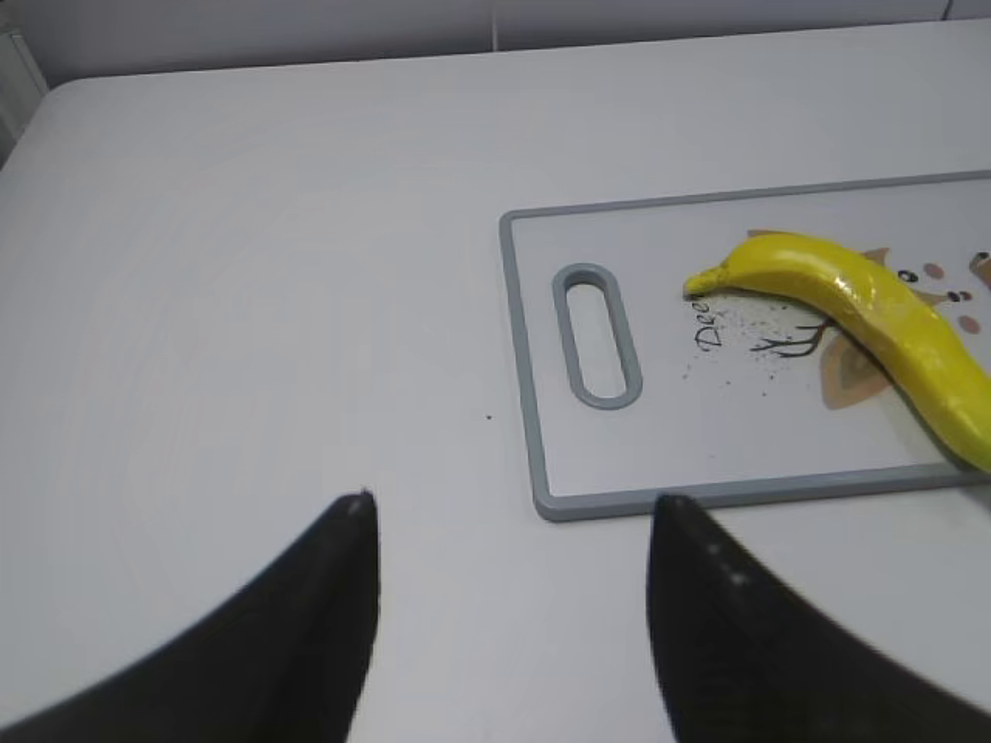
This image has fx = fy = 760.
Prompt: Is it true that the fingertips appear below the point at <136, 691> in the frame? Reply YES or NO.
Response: NO

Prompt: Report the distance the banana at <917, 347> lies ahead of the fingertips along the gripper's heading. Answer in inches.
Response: 10.7 inches

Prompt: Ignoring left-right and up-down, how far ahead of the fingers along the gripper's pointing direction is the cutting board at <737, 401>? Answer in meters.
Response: 0.278 meters

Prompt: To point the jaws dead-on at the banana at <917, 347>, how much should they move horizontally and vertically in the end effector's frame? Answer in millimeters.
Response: right: 213 millimeters; down: 66 millimeters

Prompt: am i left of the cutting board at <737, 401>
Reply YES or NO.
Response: YES

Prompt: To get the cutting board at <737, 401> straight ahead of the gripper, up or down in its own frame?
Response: down

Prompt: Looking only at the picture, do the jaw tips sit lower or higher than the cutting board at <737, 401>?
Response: lower

